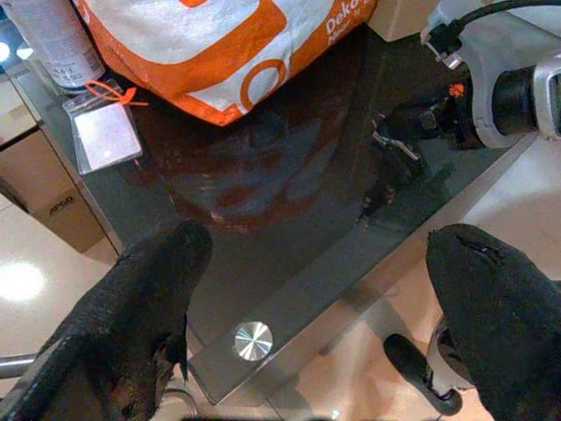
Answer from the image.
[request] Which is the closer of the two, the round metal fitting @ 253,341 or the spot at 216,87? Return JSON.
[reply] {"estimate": "round metal fitting @ 253,341"}
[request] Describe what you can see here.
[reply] Two dark gripper fingers reach over a shiny dark table that holds an orange and white bag, a can-like container and a clear tag with an orange tie, with cardboard boxes nearby and part of another robot arm at the right.
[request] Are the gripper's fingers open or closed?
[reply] Open
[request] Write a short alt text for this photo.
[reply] A robot's wrist view of a dark glossy tabletop with an orange and white bag on it.
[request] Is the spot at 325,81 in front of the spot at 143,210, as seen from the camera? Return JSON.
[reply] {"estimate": false}
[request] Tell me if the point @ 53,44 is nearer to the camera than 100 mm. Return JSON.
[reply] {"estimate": false}
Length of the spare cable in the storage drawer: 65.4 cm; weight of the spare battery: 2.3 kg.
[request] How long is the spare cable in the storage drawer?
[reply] The spare cable is 65.4 cm long.
